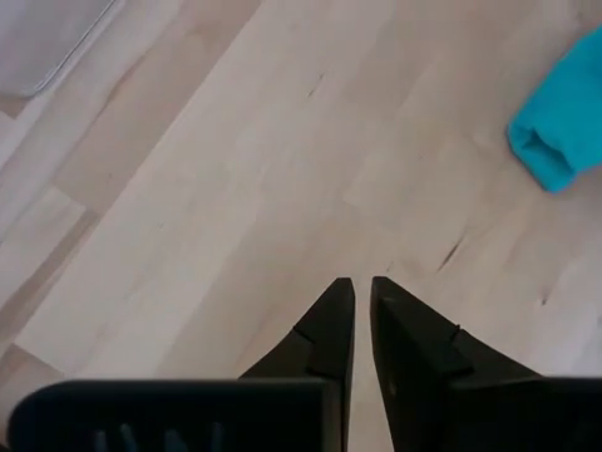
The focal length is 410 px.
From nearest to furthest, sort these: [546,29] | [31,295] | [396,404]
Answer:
[396,404] → [31,295] → [546,29]

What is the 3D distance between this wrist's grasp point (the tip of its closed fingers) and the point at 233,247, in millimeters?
211

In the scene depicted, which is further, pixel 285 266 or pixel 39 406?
pixel 285 266

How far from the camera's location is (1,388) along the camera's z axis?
0.948 ft

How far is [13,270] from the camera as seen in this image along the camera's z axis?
297mm

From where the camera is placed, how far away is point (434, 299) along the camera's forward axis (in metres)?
0.315

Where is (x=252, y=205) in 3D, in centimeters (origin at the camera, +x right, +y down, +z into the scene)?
(-3.7, -1.6, 31.4)

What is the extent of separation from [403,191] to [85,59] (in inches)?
10.45

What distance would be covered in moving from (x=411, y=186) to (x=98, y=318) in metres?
0.257

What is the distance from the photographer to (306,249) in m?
0.313

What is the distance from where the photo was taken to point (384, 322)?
0.086 meters

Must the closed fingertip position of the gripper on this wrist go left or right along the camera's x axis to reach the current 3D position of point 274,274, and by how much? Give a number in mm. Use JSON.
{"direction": "left", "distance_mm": 35}

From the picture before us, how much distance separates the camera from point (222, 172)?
0.315 metres

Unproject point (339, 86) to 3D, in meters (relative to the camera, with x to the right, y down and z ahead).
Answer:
(0.031, -0.113, 0.328)

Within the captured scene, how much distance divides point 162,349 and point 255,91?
208 millimetres

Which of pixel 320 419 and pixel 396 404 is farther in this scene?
pixel 396 404

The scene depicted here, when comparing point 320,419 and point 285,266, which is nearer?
point 320,419

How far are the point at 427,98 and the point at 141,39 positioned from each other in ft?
0.762

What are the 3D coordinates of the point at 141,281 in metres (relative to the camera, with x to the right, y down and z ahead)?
(-0.117, 0.041, 0.303)

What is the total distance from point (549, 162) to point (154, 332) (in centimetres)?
33.6

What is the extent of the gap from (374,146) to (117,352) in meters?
0.248

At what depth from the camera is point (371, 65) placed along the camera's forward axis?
332 mm

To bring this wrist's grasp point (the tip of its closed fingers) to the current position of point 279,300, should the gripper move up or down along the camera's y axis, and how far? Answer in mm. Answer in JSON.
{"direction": "down", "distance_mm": 36}

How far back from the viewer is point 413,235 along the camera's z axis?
32.0cm

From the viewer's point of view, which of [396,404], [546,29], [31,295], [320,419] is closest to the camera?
[320,419]

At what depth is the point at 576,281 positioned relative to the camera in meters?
0.325

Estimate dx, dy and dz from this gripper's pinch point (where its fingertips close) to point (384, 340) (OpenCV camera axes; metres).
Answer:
(0.003, 0.005, -0.021)
